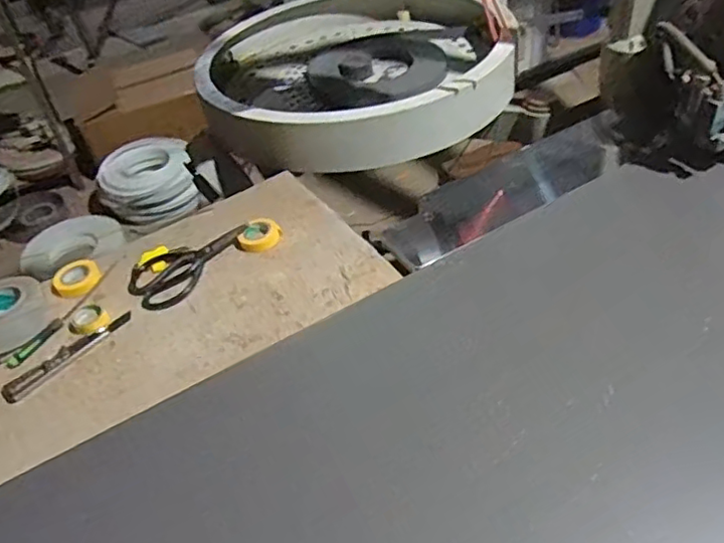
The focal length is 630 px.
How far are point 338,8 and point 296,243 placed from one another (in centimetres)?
82.3

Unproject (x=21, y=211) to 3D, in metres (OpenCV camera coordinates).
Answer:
(-1.337, -0.235, 2.469)

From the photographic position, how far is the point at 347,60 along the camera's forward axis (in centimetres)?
130.8

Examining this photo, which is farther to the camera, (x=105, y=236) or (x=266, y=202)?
(x=105, y=236)

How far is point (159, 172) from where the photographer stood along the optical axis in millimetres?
2492

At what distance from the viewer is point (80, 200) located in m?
2.629

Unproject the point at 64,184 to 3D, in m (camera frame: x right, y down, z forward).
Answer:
(-1.236, -0.362, 2.615)

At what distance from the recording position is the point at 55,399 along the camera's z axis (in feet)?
2.572

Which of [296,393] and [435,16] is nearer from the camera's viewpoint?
[296,393]

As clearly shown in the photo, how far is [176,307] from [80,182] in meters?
2.014

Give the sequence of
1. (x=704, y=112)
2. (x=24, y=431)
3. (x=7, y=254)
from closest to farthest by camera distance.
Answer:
(x=24, y=431) < (x=704, y=112) < (x=7, y=254)

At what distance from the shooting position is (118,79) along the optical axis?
2666mm

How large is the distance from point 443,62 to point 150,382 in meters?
0.854

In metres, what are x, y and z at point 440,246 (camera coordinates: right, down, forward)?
(0.177, -0.055, 1.405)

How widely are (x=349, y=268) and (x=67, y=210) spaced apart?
2.055 metres

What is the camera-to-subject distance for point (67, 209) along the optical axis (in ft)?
8.416

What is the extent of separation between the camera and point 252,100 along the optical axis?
1.323m

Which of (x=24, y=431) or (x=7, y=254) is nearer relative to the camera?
(x=24, y=431)

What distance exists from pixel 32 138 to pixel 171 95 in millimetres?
580

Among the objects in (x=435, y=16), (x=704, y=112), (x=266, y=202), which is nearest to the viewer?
(x=704, y=112)

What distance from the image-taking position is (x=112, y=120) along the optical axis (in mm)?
2633

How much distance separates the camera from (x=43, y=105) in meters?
2.523

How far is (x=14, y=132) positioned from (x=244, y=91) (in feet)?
5.505
